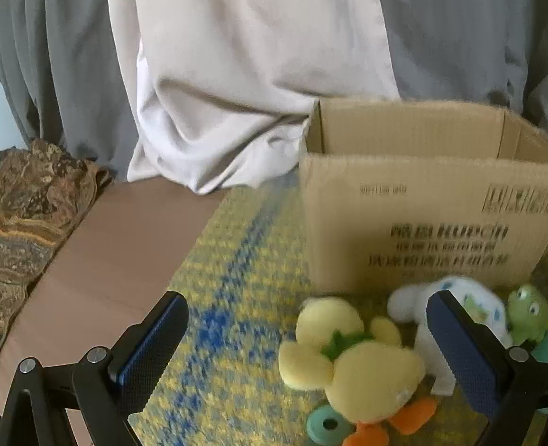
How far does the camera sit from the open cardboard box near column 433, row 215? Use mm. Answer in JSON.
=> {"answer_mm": 192}
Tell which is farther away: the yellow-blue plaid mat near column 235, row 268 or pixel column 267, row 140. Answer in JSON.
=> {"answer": "pixel column 267, row 140"}
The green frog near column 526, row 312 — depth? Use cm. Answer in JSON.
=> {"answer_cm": 15.6}
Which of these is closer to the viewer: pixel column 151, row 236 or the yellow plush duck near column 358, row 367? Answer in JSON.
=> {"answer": "yellow plush duck near column 358, row 367"}
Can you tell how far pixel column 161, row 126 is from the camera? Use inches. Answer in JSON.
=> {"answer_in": 16.2}
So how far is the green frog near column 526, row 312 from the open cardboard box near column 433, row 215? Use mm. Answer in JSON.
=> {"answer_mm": 116}
